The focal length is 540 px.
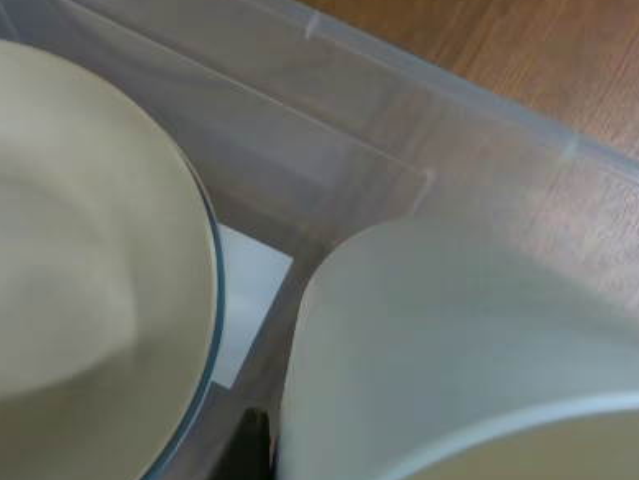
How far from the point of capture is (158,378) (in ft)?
0.69

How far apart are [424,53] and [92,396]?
0.25 m

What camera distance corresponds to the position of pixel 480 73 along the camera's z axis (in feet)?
1.03

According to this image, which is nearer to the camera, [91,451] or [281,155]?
[91,451]

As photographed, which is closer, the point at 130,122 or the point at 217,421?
the point at 130,122

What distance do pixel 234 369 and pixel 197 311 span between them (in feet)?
0.20

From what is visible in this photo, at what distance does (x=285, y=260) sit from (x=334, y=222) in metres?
0.03

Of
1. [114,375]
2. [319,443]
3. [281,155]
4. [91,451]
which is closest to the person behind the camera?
[319,443]

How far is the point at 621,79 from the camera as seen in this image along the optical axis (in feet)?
1.05

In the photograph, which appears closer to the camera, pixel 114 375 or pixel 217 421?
pixel 114 375

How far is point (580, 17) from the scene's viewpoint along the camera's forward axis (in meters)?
0.33

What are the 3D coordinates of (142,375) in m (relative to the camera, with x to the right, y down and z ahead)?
(-0.076, 0.058, 0.223)

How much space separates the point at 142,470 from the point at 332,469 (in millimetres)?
135

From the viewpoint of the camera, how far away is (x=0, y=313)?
227 mm

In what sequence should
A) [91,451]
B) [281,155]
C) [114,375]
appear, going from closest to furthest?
[91,451], [114,375], [281,155]

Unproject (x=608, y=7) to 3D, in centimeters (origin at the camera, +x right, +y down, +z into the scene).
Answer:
(17.3, -13.9, 33.0)

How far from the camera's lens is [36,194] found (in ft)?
0.78

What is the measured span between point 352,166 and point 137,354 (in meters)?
0.15

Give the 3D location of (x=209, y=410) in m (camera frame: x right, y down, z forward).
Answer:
(-0.053, 0.081, 0.250)

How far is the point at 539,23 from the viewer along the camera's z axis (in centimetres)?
32.4

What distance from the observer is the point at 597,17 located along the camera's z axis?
328 millimetres

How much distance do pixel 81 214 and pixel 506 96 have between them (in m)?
0.24

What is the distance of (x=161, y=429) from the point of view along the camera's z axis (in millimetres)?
184
